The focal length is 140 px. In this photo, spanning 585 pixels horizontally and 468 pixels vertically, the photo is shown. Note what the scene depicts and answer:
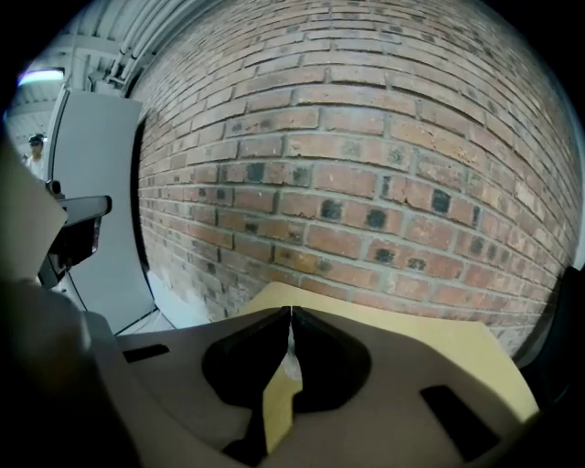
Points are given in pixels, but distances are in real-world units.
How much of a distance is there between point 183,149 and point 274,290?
21.43 inches

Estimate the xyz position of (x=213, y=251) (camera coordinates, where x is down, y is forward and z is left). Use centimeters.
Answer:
(4.3, 39.4, 24.4)

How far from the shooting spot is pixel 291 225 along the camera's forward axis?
28.6 cm

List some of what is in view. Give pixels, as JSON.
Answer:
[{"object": "scrap", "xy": [291, 356]}]

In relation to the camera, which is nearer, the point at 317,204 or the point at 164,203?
the point at 317,204

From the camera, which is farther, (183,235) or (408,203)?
(183,235)

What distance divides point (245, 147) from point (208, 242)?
29.4 centimetres

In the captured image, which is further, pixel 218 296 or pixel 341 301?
pixel 218 296

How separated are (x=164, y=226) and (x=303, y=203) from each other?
0.65m

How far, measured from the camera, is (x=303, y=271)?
0.991 feet

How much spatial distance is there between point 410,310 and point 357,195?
282 millimetres

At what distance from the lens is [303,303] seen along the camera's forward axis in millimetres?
267

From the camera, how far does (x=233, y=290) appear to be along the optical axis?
1.326ft

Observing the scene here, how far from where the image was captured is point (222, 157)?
30.6cm

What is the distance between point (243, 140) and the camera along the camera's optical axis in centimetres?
27.6

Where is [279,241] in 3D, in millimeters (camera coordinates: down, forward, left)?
(8, 305, 29)

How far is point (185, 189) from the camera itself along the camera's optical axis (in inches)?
15.20

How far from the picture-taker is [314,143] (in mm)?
230
